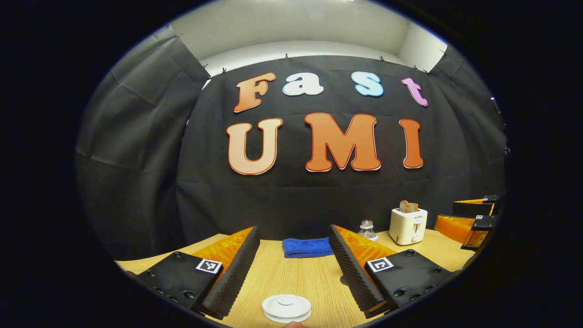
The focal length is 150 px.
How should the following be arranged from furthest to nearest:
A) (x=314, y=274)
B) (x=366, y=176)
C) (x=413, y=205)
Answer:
(x=366, y=176) > (x=413, y=205) > (x=314, y=274)

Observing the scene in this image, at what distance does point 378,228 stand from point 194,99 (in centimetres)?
148.3

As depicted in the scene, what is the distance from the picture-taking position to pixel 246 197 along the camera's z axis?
0.70 m

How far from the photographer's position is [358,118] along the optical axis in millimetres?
622

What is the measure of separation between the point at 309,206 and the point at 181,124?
931 millimetres

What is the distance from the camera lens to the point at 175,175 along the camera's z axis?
2.155 feet

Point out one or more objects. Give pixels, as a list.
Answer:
- white teacup lid (287, 306)

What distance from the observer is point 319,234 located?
2.027 feet

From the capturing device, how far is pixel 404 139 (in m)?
0.56

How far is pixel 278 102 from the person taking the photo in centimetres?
74.2

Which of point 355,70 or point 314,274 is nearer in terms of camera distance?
point 314,274

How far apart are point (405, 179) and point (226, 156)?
0.94 m

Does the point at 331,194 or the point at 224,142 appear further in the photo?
the point at 224,142

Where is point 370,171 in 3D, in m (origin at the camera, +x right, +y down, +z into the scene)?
(0.359, 0.030, 0.600)

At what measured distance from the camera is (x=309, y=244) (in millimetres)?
531

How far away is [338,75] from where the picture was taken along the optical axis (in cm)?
69.4

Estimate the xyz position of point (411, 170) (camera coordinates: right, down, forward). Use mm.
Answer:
(581, 24, 527)

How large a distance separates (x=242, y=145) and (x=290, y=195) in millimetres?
386
